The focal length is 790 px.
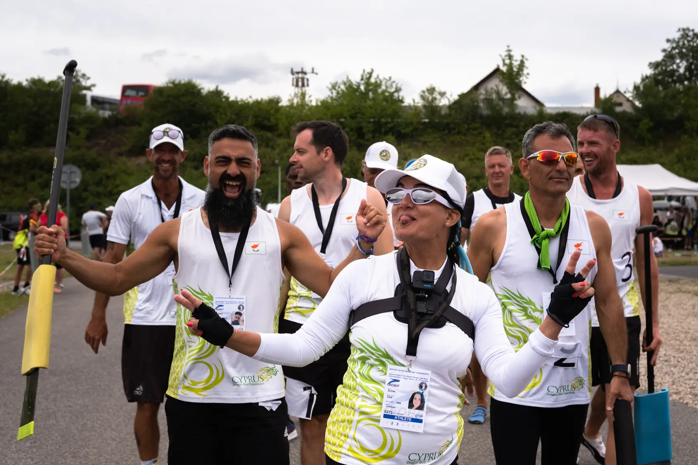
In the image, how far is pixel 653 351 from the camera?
197 inches

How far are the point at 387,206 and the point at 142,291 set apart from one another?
8.33ft

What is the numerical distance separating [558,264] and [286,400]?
1729 millimetres

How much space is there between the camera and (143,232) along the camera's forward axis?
5.53 meters

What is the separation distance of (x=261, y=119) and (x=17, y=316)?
57269mm

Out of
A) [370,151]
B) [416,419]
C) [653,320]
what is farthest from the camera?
[370,151]

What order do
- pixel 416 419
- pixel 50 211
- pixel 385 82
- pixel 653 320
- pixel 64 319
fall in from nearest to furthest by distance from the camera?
pixel 416 419 → pixel 50 211 → pixel 653 320 → pixel 64 319 → pixel 385 82

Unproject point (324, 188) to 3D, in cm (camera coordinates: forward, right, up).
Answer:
(565, -17, 31)

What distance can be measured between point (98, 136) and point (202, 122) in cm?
990

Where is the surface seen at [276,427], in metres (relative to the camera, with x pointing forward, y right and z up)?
(3.81, -0.35, -0.94)

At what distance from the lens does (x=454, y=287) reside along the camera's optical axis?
3.06 meters

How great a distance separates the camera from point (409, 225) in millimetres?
3102

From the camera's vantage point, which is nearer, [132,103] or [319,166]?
[319,166]

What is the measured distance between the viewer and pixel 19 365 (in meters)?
9.84

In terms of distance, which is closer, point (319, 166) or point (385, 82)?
point (319, 166)

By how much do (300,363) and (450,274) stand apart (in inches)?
27.1

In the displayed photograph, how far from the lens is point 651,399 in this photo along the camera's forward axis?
428 cm

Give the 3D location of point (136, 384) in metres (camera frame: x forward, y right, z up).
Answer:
(5.16, -1.39, -0.99)

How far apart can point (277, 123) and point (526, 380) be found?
6842cm

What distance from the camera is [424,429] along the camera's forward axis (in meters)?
2.85

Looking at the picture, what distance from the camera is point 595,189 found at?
5323 mm

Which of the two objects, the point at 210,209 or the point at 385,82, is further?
the point at 385,82

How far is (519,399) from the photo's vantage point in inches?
150
